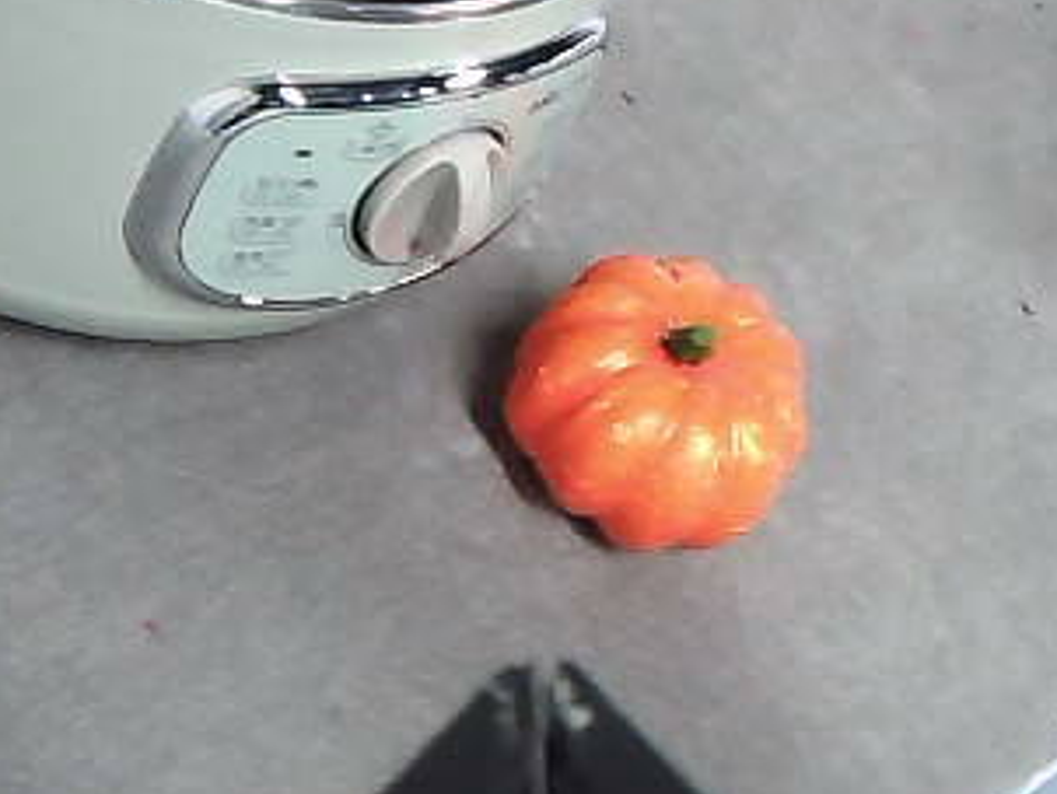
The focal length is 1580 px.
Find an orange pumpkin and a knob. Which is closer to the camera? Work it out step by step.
Orange pumpkin: pixel (659, 379), depth ≈ 42.0 cm
Knob: pixel (432, 204), depth ≈ 36.1 cm
Comparison: 36.1 < 42.0
Closer: knob
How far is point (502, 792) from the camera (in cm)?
10.6
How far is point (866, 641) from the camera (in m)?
0.459
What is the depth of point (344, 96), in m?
0.321
